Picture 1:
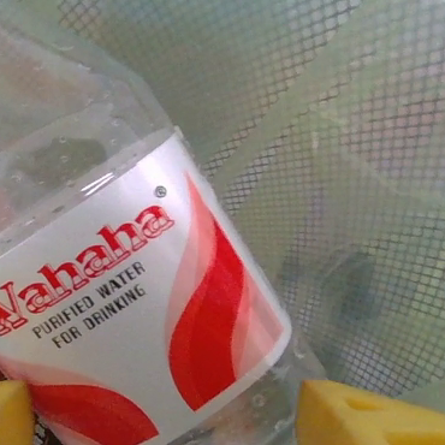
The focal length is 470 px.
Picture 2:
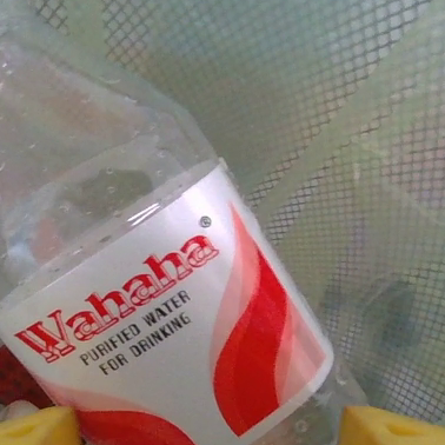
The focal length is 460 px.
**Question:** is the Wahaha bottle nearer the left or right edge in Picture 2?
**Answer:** left

